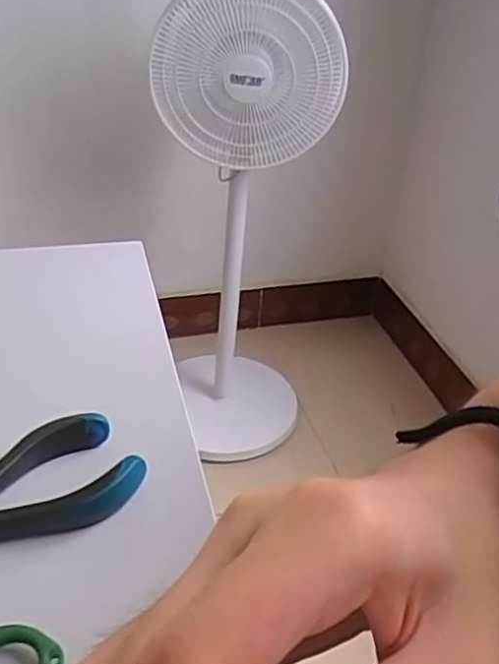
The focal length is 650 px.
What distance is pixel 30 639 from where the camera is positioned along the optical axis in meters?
0.221

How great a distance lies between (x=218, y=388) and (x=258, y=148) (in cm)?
61.0

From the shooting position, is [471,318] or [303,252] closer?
[471,318]

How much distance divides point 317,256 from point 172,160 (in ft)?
1.564

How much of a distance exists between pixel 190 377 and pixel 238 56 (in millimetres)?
833

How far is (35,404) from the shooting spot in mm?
538

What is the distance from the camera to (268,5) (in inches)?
39.23

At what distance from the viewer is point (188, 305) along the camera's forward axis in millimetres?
1762

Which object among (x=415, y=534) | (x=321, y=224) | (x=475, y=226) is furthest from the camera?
(x=321, y=224)

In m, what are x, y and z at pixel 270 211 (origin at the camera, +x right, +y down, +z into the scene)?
(0.044, -0.257, 1.371)

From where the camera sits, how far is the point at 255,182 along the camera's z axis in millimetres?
1216

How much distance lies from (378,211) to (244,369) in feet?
1.718

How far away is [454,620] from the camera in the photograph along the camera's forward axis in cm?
14.3

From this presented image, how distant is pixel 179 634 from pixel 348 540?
3.6cm

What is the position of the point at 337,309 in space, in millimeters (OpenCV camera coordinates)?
(257, -67, 1911)

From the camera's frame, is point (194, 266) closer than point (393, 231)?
No

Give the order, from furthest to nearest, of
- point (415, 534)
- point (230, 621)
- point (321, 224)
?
point (321, 224) → point (415, 534) → point (230, 621)

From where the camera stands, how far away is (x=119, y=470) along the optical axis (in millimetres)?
272

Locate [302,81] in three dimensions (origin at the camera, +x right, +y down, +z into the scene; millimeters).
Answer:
(89, -418, 1067)

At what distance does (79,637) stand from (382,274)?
144.3cm

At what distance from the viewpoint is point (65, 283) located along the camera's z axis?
475 millimetres

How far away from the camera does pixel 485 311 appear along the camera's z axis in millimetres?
1419

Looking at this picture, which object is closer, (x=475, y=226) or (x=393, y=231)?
(x=475, y=226)
